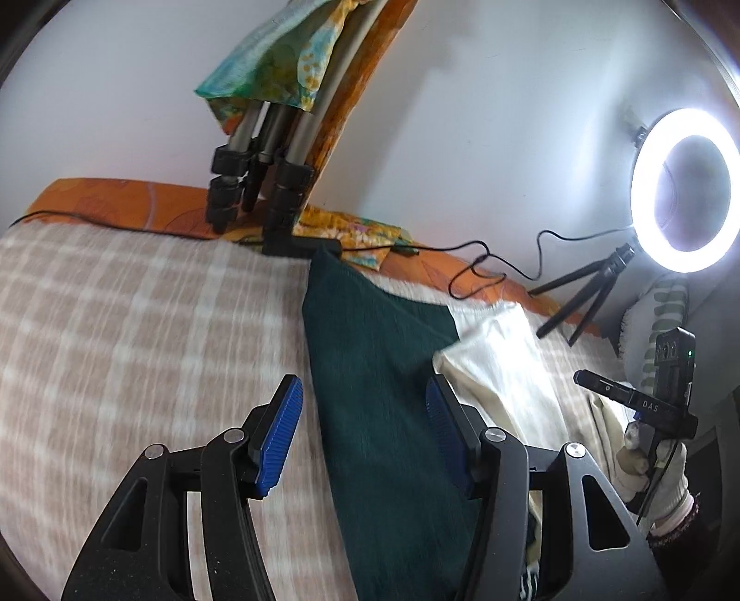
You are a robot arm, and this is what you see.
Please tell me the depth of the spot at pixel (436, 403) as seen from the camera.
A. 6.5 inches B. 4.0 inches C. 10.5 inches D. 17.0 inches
B. 4.0 inches
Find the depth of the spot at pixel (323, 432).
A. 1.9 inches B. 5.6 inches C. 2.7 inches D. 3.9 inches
B. 5.6 inches
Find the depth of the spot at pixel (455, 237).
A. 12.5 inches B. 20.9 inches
A. 12.5 inches
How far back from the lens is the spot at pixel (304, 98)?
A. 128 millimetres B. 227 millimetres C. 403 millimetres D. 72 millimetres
A. 128 millimetres
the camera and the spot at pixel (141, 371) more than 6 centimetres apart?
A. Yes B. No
A. Yes
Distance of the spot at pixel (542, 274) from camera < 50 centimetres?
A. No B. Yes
B. Yes
